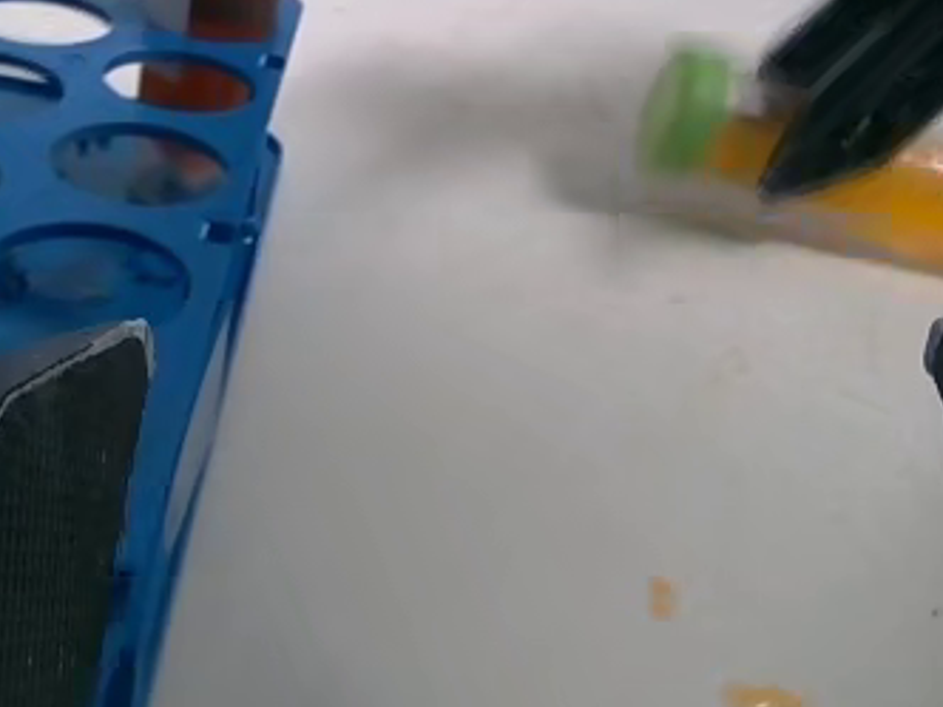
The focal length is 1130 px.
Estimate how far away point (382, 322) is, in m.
0.236
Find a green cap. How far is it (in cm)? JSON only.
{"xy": [685, 103], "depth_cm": 30.2}
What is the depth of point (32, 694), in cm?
7.5
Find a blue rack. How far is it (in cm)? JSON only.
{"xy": [29, 208], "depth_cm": 16.4}
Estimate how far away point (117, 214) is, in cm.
16.7
